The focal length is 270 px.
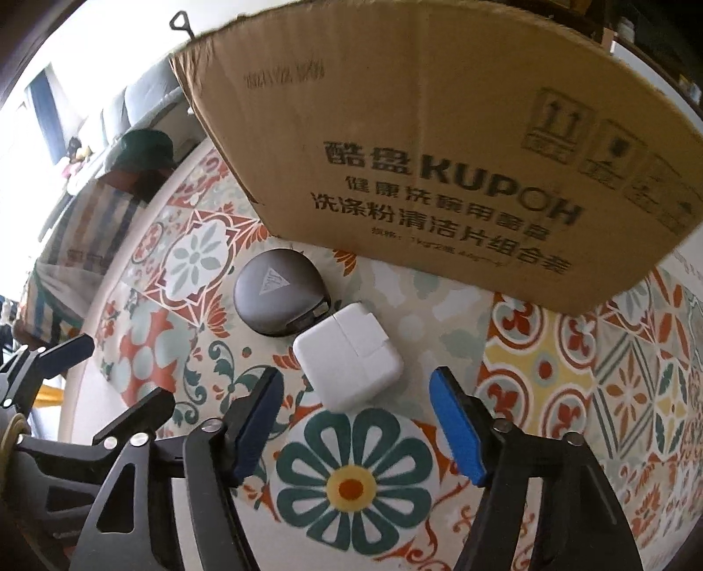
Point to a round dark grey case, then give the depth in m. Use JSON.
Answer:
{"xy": [280, 298], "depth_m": 0.141}

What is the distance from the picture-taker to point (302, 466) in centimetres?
12.9

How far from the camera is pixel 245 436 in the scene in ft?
0.24

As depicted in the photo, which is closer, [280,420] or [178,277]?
[280,420]

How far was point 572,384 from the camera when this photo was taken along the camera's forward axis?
12.5 cm

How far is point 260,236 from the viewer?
19.4 centimetres

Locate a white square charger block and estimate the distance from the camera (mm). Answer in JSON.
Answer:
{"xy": [349, 361], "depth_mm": 122}

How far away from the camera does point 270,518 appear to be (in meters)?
0.12

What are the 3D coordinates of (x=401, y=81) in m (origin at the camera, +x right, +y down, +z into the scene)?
(0.013, -0.065, 0.059)

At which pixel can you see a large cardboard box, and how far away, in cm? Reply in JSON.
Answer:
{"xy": [440, 154], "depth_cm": 8.0}

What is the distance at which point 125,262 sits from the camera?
21.2cm

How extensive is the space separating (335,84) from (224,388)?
16.9 centimetres

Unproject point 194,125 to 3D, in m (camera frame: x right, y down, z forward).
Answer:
(-1.067, -1.173, 1.269)

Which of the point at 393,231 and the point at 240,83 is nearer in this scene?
the point at 240,83

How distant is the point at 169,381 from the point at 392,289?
0.17 metres

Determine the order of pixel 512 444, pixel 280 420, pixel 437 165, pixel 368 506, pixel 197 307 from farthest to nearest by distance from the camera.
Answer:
pixel 197 307, pixel 280 420, pixel 368 506, pixel 437 165, pixel 512 444

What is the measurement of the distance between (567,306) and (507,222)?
0.09 m

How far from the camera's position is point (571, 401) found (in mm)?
121

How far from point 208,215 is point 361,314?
18.4cm

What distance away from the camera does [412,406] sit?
136 mm
